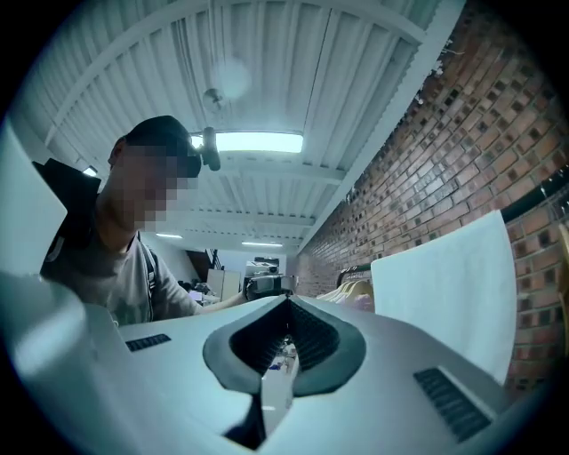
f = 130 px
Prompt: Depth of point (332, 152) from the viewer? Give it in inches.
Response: 57.2

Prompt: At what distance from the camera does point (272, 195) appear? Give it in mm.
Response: 2295

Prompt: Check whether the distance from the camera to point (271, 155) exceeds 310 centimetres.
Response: no

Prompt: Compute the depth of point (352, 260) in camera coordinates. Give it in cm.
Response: 127.4

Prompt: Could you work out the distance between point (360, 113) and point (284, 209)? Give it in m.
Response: 2.042

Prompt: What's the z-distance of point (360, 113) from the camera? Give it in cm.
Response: 97.1

